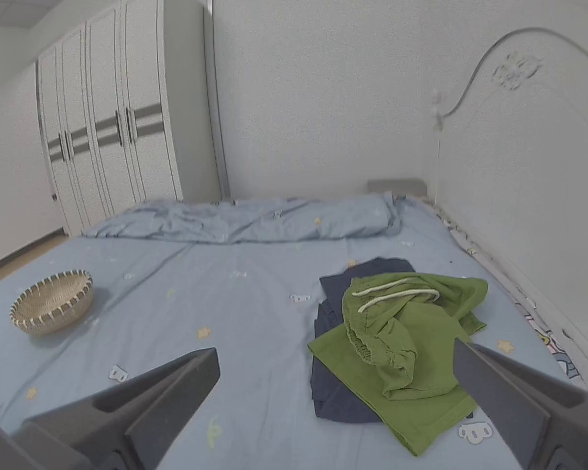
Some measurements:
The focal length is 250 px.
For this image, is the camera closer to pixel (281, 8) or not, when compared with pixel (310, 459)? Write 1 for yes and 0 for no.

0

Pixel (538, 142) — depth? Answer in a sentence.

Measured from the camera, pixel (538, 142) is 38.1 centimeters away.

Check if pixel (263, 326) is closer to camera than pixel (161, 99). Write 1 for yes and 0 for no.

1

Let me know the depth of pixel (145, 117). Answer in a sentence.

The range from the camera to pixel (145, 117) is 144.4 centimeters.

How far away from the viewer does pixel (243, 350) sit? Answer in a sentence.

From where the picture was taken, pixel (243, 350) is about 47.1 centimeters away.

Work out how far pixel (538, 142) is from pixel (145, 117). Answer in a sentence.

As the crow flies, pixel (538, 142) to pixel (145, 117) is 192.3 centimeters.

